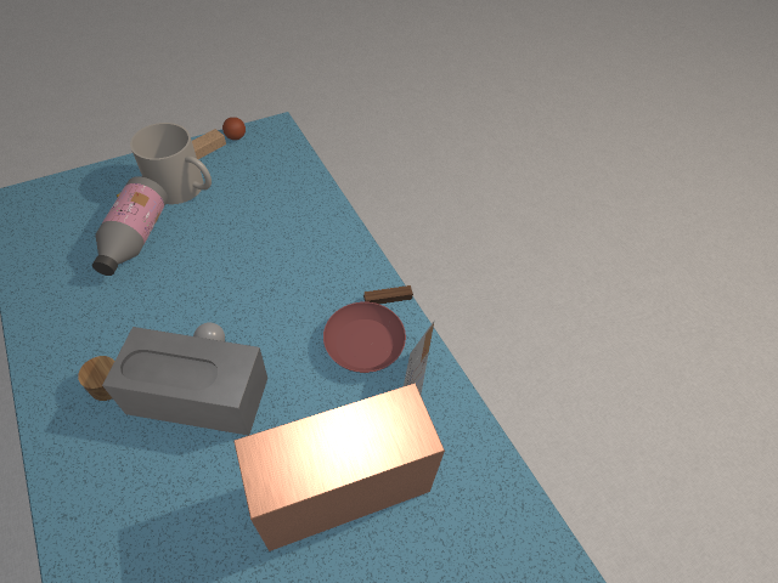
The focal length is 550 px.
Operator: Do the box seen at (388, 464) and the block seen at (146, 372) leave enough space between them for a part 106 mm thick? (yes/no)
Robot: No
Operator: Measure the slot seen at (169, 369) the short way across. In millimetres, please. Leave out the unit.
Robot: 40
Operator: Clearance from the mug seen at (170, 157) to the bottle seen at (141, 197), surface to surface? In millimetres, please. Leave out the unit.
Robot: 9
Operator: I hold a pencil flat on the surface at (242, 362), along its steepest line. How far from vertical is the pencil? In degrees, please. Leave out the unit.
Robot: 90
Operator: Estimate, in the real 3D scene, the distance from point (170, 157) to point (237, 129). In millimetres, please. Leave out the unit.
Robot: 176
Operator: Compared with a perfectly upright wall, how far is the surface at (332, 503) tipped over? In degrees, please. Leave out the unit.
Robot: 0
